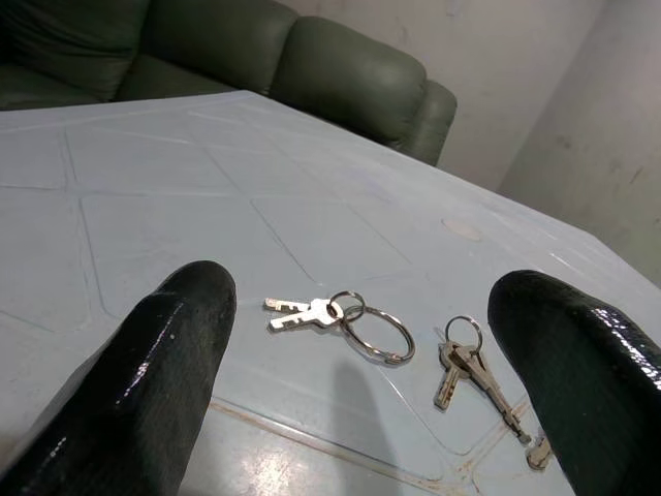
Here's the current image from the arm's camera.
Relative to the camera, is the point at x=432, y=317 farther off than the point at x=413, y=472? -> Yes
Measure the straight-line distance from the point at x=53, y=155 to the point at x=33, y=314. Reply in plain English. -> It's about 161 mm.
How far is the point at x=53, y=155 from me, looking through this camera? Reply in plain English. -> It's about 267 mm away.
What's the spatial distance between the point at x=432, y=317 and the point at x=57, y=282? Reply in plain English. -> It comes to 201 mm.
